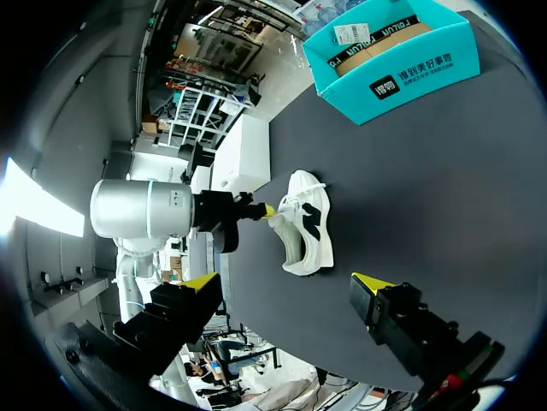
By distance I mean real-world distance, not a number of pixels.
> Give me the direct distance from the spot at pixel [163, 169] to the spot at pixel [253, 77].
The actual distance between the spot at pixel [163, 169] and the spot at pixel [253, 77] is close to 333cm.
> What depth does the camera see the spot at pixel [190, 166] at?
In camera coordinates, the spot at pixel [190, 166] has a depth of 338cm.
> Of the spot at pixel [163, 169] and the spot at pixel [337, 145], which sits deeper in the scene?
Of the spot at pixel [163, 169] and the spot at pixel [337, 145], the one farther from the camera is the spot at pixel [163, 169].
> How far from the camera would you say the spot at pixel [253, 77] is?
Seen from the camera, the spot at pixel [253, 77] lies at a depth of 298cm.
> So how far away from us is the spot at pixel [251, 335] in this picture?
The depth at the spot at pixel [251, 335] is 171cm.
